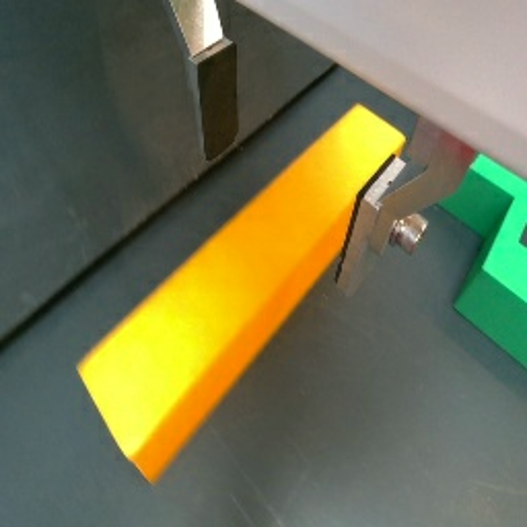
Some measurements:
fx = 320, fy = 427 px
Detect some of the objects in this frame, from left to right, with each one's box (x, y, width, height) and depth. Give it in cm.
yellow rectangular block: [78, 107, 325, 375]; 12.7 cm
green plastic block: [443, 156, 84, 210]; 19.9 cm

